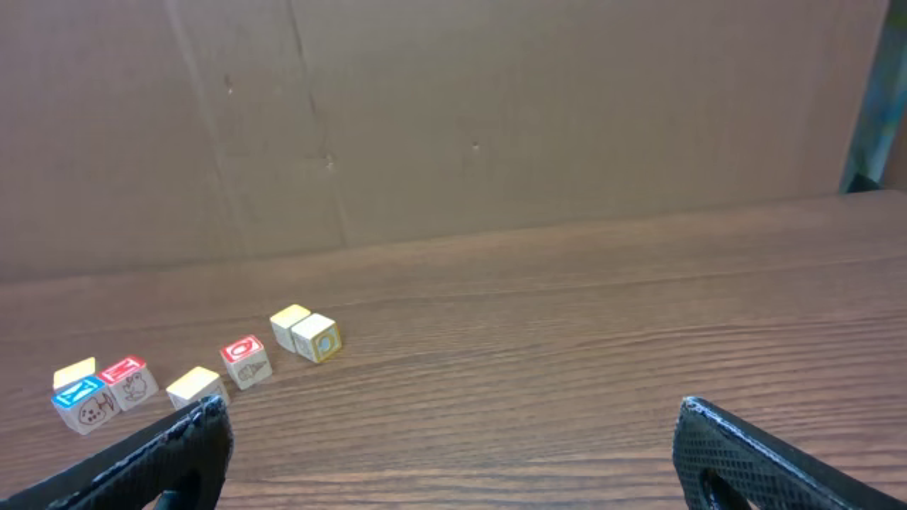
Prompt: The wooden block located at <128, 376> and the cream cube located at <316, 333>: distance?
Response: around 16.0 centimetres

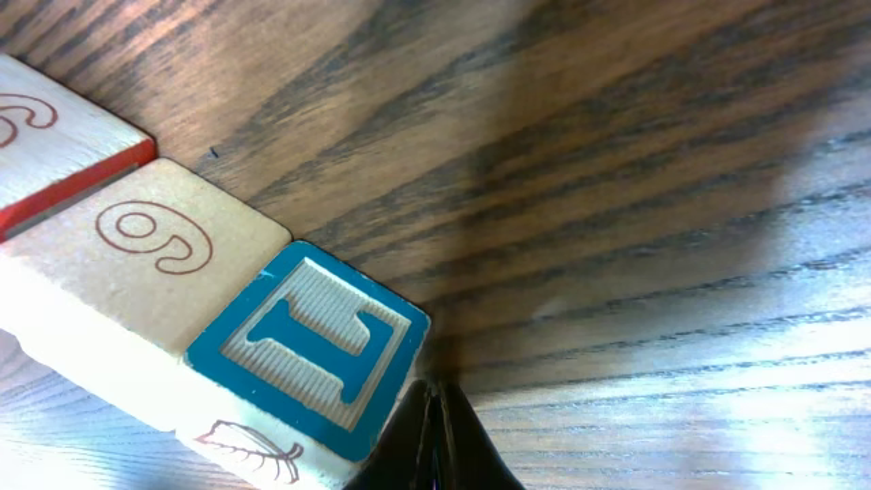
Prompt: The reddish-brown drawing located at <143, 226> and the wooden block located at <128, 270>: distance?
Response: around 0.9 centimetres

